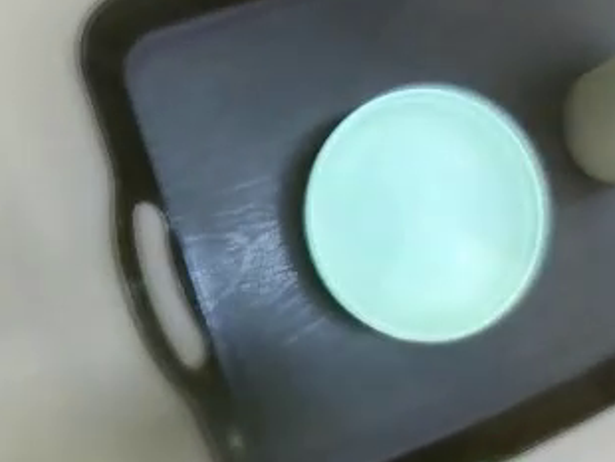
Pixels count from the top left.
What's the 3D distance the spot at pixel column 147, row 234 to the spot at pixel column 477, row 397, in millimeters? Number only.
206
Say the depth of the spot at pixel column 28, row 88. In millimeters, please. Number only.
331
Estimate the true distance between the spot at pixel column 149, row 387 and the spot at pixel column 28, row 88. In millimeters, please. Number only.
160
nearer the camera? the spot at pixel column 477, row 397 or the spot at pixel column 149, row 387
spot at pixel column 149, row 387
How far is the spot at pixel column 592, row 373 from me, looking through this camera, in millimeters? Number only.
424
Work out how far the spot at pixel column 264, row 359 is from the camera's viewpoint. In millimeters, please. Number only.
359
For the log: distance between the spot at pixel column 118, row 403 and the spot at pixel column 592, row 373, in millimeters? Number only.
285
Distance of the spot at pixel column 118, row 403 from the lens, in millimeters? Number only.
337
